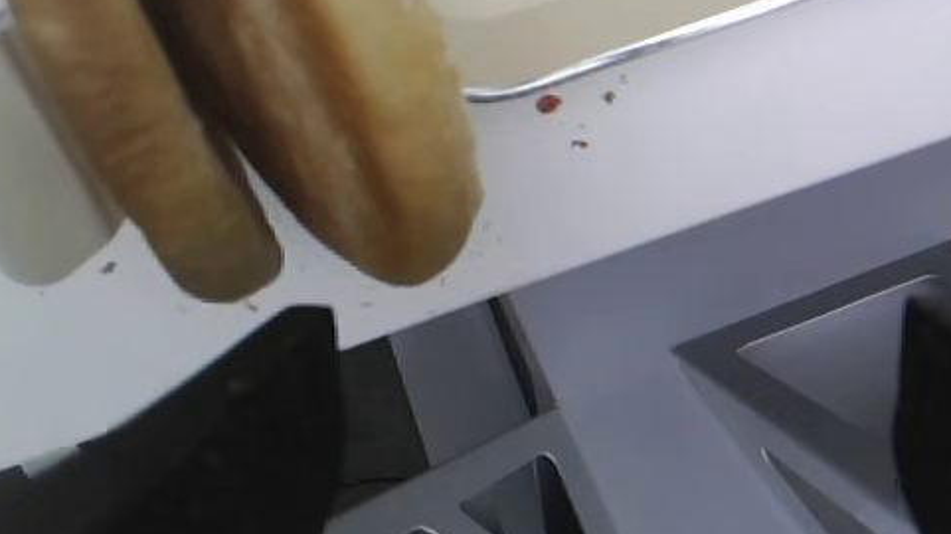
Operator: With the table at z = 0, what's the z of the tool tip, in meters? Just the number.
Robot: 0.115
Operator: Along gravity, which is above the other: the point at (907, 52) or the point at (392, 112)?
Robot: point at (392, 112)
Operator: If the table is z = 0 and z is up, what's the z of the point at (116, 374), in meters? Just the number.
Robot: 0.000
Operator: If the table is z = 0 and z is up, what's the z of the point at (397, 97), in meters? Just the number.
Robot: 0.089
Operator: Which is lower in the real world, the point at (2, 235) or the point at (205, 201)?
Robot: point at (2, 235)
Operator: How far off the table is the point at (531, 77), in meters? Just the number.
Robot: 0.026
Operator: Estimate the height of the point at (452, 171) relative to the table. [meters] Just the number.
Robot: 0.086
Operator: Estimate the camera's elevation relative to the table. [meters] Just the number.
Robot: 0.210
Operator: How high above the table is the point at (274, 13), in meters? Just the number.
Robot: 0.078
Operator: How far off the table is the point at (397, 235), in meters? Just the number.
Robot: 0.081
